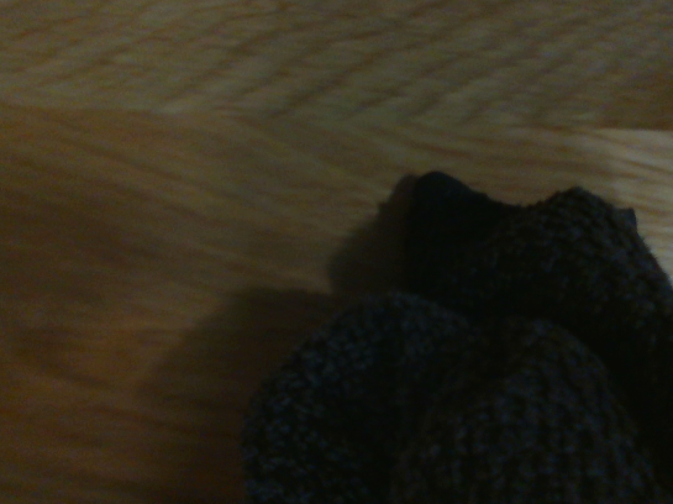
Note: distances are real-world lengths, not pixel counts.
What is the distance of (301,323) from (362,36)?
75mm

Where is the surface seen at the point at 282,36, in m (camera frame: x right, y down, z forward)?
(-0.014, -0.055, 0.191)

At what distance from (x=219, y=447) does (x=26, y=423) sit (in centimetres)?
4.4

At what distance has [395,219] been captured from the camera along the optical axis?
0.609 ft

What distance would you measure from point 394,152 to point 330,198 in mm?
20

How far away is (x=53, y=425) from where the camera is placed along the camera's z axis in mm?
175

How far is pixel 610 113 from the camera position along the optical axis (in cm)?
19.5

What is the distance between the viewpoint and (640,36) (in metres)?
0.200

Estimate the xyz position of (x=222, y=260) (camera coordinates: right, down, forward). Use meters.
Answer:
(-0.027, 0.002, 0.181)

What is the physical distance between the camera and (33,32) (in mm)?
185

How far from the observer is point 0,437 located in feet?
0.570

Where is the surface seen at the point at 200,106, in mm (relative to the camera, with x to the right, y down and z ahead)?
(-33, -36, 186)

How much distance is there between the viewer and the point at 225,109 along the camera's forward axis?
18.6 centimetres

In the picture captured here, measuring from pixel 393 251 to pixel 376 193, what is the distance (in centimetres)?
1.5

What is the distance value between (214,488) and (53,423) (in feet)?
0.130

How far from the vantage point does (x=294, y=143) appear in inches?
7.35

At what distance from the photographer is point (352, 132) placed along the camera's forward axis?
0.619 feet

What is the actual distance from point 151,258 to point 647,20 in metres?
0.145
